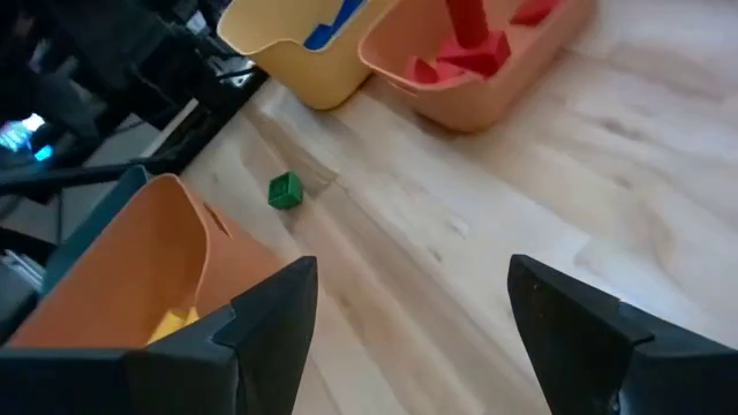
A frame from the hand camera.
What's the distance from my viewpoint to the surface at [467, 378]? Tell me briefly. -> Looks like 0.252 m.
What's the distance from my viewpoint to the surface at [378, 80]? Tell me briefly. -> Looks like 0.452 m.
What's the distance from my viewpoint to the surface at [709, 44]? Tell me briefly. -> Looks like 0.269 m.
